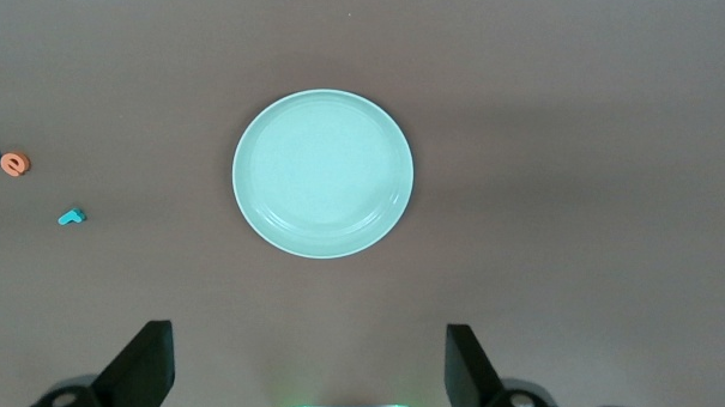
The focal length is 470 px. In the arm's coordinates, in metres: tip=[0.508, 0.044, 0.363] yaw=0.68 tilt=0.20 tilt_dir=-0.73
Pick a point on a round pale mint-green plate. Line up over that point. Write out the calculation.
Round pale mint-green plate: pixel (324, 163)
Spot straight below the gripper: (320, 119)
Gap right in the picture: about 0.004 m
Gap up in the picture: about -0.051 m
Picture right, in the arm's axes = (cos(yaw), sin(yaw)) = (cos(0.68), sin(0.68)) = (0.778, 0.629)
Picture up, in the arm's axes = (-sin(yaw), cos(yaw)) = (-0.629, 0.778)
Move = gap right * picture right + gap up * picture up = 0.004 * (0.778, 0.629) + (-0.051) * (-0.629, 0.778) = (0.035, -0.037) m
New position = tip + move = (0.508, 0.044) + (0.035, -0.037) = (0.543, 0.007) m
Length of the move = sqrt(0.035^2 + (-0.037)^2) = 0.051 m
Lined up before moving (within 0.02 m)? 0.051 >= 0.02, so no
